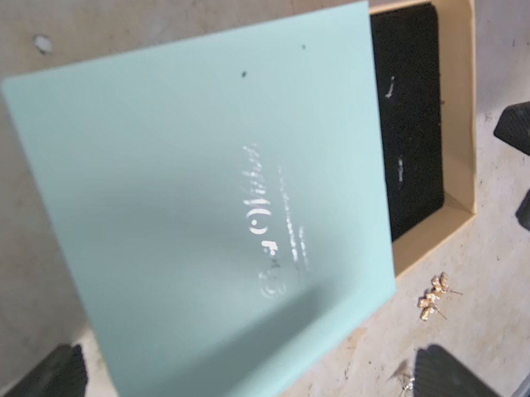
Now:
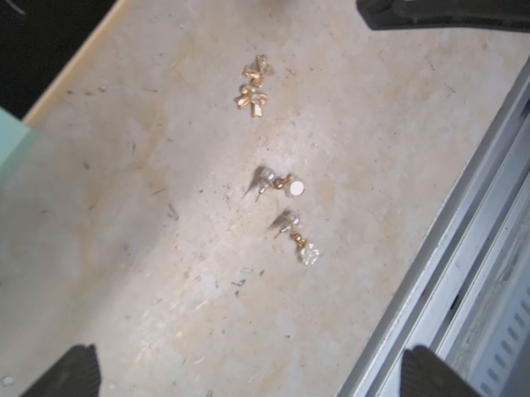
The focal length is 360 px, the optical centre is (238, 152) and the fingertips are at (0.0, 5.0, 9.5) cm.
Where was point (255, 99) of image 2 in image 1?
[429, 306]
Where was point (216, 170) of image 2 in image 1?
[384, 349]
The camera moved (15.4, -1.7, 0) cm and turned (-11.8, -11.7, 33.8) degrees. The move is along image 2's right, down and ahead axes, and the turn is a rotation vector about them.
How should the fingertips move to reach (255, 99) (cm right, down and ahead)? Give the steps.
In image 1: (429, 306)
Lens distortion: small
Corrected for the turn = (429, 306) rotated by (11.8, 11.7, -33.8) degrees = (566, 78)
Disparity in x = 566 − 255 = 311 px
Pixels from centre = 566 − 238 = 328 px
Depth = (focal length × move right − pixels from centre × move ahead) / disparity = (360 × 15.4 − 328 × 0) / 311 = (5544 − 0) / 311 = 5544 / 311 = 17.8 cm
Right of the camera ≈ 0.8 cm
Down from the camera ≈ -2.4 cm
From the fingertips = (right, down, depth) − fingertips = (0.8, -2.4, 17.8) − (0.0, 5.0, 9.5) = (0.8, -7.4, 8.3) cm
Between the fingers? no
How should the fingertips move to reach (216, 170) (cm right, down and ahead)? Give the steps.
In image 1: (384, 349)
Lens distortion: small
Corrected for the turn = (384, 349) rotated by (11.8, 11.7, -33.8) degrees = (536, 144)
Disparity in x = 536 − 216 = 320 px
Pixels from centre = 536 − 238 = 298 px
Depth = (focal length × move right − pixels from centre × move ahead) / disparity = (360 × 15.4 − 298 × 0) / 320 = (5544 − 0) / 320 = 5544 / 320 = 17.3 cm
Right of the camera = (x − centre x) × depth / focal length = (216 − 238) × 17.3 / 360 = -1.1 cm
Down from the camera = (y − centre y) × depth / focal length = (170 − 152) × 17.3 / 360 = 0.9 cm
From the fingertips = (right, down, depth) − fingertips = (-1.1, 0.9, 17.3) − (0.0, 5.0, 9.5) = (-1.1, -4.1, 7.8) cm
Between the fingers? no
